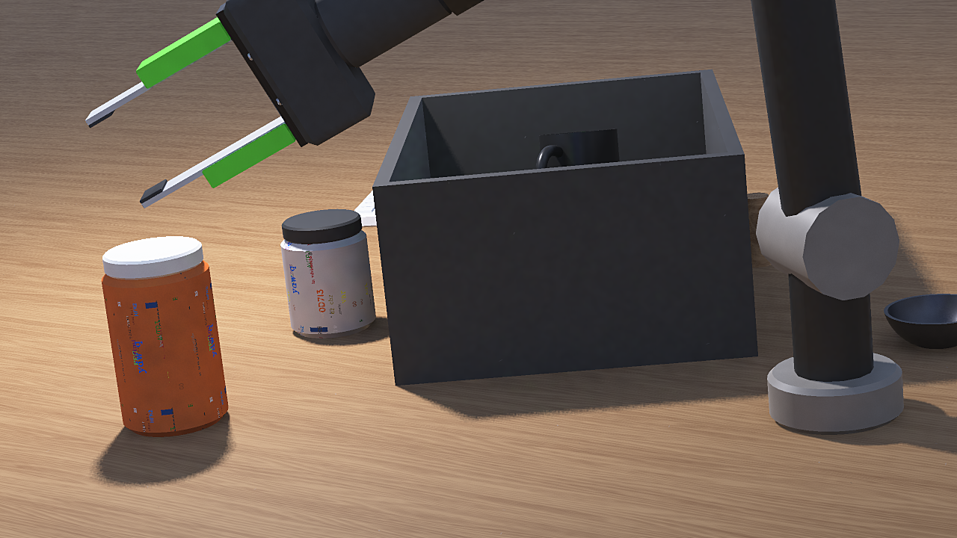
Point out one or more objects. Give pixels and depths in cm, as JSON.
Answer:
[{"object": "jar", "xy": [327, 273], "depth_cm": 184.3}]

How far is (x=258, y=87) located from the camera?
324.9 cm

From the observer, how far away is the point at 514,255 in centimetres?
167.7

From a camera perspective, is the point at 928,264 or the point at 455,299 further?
the point at 928,264

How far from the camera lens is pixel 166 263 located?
1.607 metres

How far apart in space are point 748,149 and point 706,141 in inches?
18.16

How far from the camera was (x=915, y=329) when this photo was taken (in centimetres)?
164.4

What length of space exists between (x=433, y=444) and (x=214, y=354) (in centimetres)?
20.7

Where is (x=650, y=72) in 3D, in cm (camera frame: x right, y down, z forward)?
(25.1, -28.7, 302.2)

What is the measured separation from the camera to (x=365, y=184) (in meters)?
2.475

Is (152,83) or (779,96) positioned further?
(779,96)

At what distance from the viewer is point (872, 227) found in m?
1.468

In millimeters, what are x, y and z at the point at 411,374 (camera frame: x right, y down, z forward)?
(-55, 88, 1708)

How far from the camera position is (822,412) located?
4.893 ft

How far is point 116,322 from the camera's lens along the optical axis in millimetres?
1626

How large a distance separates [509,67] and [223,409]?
1.604 m

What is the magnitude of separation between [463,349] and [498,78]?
144.6cm

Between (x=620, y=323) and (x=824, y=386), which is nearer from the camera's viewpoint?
(x=824, y=386)
